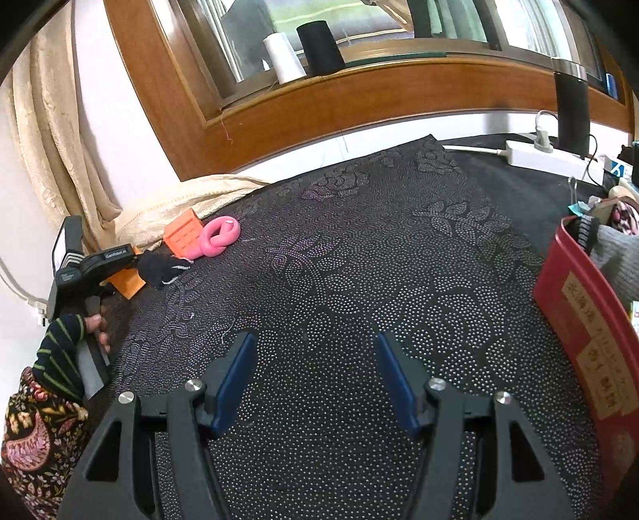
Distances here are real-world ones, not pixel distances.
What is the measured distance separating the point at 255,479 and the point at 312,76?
50.5 cm

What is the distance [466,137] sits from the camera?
35.7 centimetres

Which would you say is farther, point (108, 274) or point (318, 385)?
point (108, 274)

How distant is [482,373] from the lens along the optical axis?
106 mm

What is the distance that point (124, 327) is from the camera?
266 millimetres

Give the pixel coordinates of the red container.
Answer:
(579, 332)

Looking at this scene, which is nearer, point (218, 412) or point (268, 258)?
point (218, 412)

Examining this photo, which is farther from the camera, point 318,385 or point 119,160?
point 119,160

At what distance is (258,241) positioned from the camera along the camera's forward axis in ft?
0.949

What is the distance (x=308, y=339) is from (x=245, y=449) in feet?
0.291

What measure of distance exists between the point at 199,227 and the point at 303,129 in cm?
24.6

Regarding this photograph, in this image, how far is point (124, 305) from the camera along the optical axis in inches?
12.30

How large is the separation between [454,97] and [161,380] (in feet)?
1.985

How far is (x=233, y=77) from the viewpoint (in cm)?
39.9

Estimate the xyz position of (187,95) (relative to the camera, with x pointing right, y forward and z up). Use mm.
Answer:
(-227, 311, 318)

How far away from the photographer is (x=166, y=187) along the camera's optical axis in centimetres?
41.2

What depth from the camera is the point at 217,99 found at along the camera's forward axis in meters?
0.384

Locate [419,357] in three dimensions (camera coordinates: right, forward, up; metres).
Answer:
(0.063, 0.130, -0.050)
